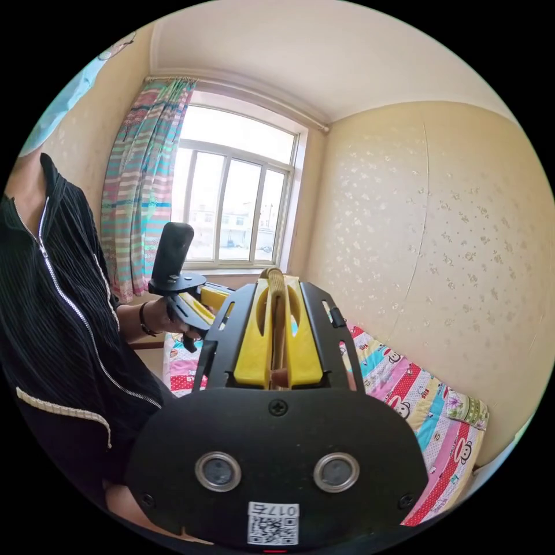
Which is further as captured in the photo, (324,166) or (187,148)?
(324,166)

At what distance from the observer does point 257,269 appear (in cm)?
224.2

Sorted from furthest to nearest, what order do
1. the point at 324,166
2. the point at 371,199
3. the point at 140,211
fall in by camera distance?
1. the point at 324,166
2. the point at 371,199
3. the point at 140,211

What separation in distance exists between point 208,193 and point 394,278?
2234mm

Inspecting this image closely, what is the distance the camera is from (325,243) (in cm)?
205.6

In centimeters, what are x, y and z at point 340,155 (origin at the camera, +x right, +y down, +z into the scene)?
(85.1, -167.7, 162.6)

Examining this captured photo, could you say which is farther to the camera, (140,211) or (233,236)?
(233,236)

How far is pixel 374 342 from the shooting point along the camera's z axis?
1.395 m

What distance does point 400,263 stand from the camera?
120.5 cm

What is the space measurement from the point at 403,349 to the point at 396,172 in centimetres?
172.2

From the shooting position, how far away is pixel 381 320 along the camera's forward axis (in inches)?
55.18

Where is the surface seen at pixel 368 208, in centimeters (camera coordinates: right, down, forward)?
(99.4, -78.9, 144.5)

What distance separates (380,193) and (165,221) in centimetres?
217.4

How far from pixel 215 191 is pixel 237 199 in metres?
0.305

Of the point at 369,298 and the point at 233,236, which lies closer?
the point at 369,298

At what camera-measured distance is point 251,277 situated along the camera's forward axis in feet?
6.848

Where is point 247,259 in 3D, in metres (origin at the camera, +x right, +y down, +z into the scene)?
(-0.412, -0.321, 2.281)

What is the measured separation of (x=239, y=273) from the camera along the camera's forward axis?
6.602 feet

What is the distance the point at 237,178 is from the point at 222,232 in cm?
72.6

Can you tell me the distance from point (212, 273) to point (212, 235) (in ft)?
1.628

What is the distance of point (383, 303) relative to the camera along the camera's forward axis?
1.381 metres

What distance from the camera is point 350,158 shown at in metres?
1.513

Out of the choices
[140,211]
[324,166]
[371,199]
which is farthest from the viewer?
[324,166]
